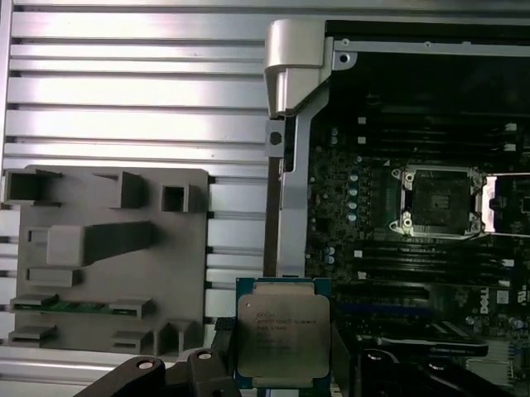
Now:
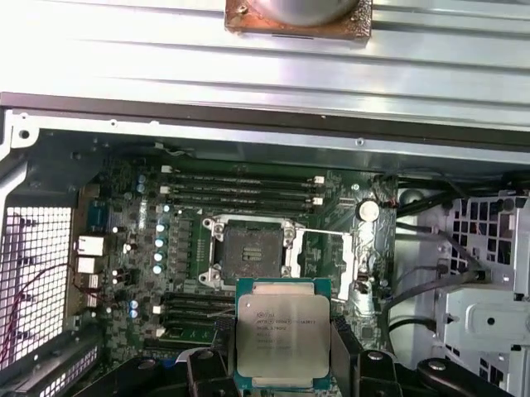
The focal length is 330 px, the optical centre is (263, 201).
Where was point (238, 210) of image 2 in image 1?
[425, 160]
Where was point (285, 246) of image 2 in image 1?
[472, 194]
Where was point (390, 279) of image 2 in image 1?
out of view
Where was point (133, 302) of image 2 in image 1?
[331, 248]
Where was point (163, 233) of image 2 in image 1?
[356, 183]
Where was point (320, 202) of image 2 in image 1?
[512, 148]
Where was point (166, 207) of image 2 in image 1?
[358, 158]
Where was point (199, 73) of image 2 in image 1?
hidden
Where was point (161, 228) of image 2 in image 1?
[355, 178]
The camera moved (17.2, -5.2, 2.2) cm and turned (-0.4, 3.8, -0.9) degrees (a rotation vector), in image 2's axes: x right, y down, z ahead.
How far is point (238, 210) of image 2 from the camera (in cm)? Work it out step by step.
Same point in image 1: (425, 160)
Lens distortion: small
With the camera's turn undone = (425, 160) rotated by (0.4, -3.8, 0.9) degrees = (399, 161)
Shift in x = 399 - 238 = 161 px
Pixels from centre = 399 - 263 = 136 px
Depth = (focal length · move right - pixels from centre · move ahead) / shift = (330 · 17.2 - 136 · 2.2) / 161 = (5676 - 299.2) / 161 = 5376.8 / 161 = 33.4 cm
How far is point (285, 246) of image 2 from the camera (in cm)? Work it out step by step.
Same point in image 1: (472, 194)
Lens distortion: small
With the camera's turn undone = (472, 194) rotated by (0.4, -3.8, 0.9) degrees = (443, 195)
Shift in x = 443 - 285 = 158 px
Pixels from centre = 443 - 263 = 180 px
Depth = (focal length · move right - pixels from centre · move ahead) / shift = (330 · 17.2 - 180 · 2.2) / 158 = (5676 - 396) / 158 = 5280 / 158 = 33.4 cm
